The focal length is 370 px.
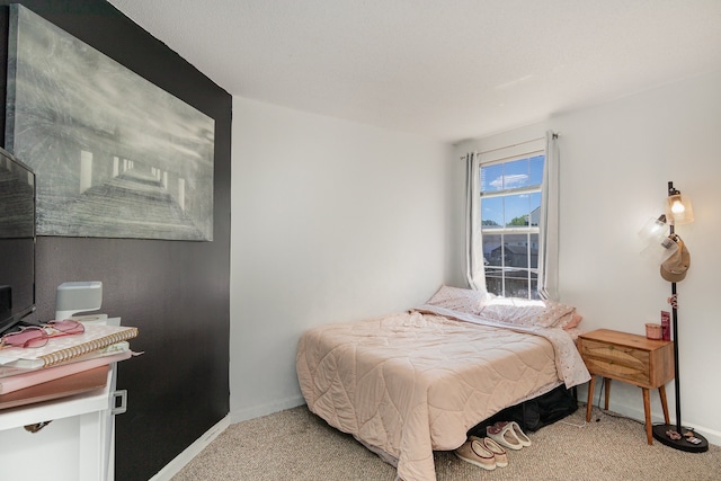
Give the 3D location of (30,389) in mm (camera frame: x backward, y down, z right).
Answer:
(-760, 309, -685)

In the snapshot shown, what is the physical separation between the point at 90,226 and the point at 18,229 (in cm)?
72

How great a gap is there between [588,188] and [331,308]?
8.00 ft

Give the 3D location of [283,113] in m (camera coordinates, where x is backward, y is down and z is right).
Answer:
(-3.02, -1.05, -0.64)

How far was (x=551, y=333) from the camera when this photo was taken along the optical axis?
274cm

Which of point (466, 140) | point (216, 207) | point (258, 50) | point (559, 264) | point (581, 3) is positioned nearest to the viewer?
point (581, 3)

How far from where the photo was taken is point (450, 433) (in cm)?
189

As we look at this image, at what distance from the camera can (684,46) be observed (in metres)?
2.13

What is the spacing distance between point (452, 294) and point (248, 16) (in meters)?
3.02

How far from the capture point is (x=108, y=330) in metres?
1.01

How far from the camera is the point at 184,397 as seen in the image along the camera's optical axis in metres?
2.23

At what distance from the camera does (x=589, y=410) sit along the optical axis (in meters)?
2.69

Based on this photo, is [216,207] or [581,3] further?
[216,207]

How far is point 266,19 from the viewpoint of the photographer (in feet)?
6.14

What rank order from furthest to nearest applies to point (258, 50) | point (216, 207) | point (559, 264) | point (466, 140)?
1. point (466, 140)
2. point (559, 264)
3. point (216, 207)
4. point (258, 50)

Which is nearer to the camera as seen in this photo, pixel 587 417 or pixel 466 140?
pixel 587 417

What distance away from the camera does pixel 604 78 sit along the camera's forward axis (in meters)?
2.53

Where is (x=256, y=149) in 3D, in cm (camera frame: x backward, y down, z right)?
(-287, -72, -82)

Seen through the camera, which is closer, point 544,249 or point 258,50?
point 258,50

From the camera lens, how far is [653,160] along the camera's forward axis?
2727 mm

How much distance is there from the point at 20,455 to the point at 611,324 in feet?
11.5

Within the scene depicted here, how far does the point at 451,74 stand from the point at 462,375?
1.92 meters

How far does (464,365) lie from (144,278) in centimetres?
186
